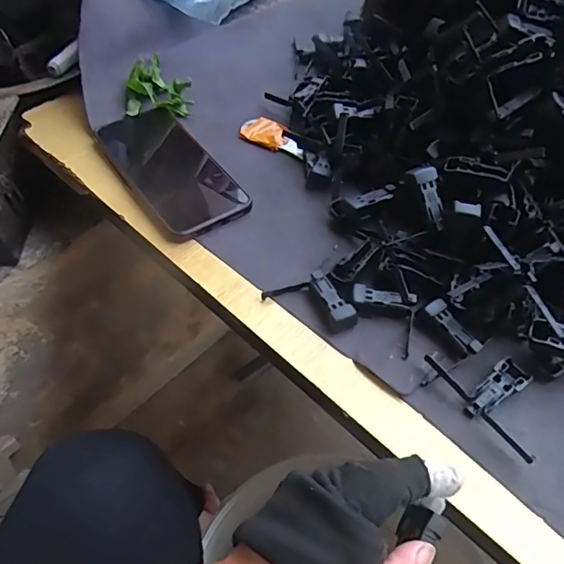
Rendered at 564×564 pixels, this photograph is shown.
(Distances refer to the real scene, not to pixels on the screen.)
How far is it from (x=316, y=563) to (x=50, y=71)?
1.638 feet

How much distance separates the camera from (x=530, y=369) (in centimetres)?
33.9

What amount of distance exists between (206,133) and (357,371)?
28.5 cm

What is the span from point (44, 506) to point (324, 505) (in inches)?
8.07

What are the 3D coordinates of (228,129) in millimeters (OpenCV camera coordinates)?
(-55, -154, 500)

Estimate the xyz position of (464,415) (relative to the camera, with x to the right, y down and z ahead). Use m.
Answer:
(0.118, 0.087, 0.320)

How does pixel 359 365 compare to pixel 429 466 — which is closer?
pixel 429 466

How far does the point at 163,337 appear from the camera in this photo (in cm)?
77.1

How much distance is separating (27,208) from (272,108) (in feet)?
0.916

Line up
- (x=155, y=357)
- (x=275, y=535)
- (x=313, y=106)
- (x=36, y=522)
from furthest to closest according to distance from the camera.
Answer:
(x=155, y=357) → (x=313, y=106) → (x=36, y=522) → (x=275, y=535)

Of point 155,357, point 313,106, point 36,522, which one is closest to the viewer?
point 36,522

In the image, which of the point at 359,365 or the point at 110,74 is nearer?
the point at 359,365

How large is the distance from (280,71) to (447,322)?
372mm

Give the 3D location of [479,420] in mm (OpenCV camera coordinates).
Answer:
(127, 89, 318)

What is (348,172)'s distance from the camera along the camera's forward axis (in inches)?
17.09

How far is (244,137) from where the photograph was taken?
0.482 metres

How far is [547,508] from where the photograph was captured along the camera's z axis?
0.286 meters

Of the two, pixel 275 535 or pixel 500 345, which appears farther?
pixel 500 345

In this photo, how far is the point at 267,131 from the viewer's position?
1.599 feet

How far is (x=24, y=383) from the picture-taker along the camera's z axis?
59.9cm

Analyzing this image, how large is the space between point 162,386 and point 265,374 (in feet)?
0.589

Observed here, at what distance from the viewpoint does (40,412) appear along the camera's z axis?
0.650 metres

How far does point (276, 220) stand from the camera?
419 mm
